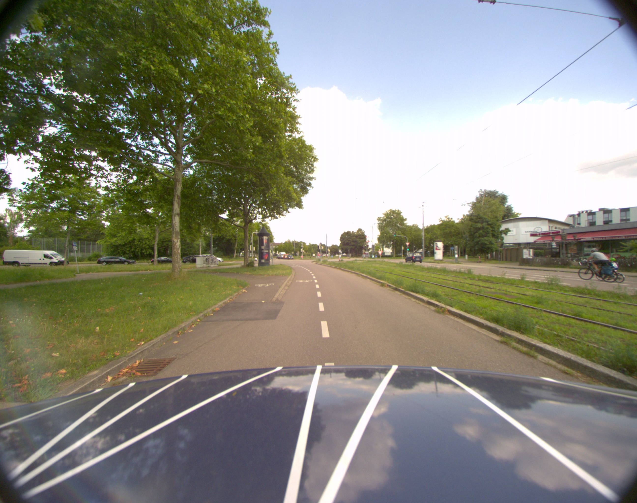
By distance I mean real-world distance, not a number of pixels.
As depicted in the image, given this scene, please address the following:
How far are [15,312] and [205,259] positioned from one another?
2513 cm

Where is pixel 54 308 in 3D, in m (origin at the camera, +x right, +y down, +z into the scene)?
(-7.19, 1.47, 6.06)

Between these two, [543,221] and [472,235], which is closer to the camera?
[472,235]

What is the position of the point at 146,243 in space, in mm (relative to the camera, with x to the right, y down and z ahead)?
(-39970, -2344, 51521)

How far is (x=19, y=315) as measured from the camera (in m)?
5.38

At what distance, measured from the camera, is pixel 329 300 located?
26.1ft

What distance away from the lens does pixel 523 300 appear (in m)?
7.63

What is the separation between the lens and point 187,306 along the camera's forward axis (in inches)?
253

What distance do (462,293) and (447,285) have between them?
2320 millimetres

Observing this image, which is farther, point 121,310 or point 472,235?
point 472,235

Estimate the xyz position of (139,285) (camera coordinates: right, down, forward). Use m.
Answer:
(-8.21, 1.42, 10.19)

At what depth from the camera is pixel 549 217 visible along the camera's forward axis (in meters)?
47.3

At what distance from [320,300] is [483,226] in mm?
37409

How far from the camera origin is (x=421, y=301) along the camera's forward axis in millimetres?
6823

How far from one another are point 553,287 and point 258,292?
1235 cm

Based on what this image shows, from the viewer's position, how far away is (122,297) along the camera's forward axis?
24.8 feet

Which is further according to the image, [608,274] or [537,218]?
[537,218]

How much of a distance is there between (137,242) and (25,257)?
16.5 meters

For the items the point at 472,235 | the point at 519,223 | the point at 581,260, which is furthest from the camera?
the point at 519,223

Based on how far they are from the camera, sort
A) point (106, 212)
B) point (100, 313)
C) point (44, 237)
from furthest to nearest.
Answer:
point (44, 237) > point (106, 212) > point (100, 313)

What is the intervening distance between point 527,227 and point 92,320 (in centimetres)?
6961

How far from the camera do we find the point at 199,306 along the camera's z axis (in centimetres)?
636

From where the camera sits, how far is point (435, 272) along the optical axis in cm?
1729
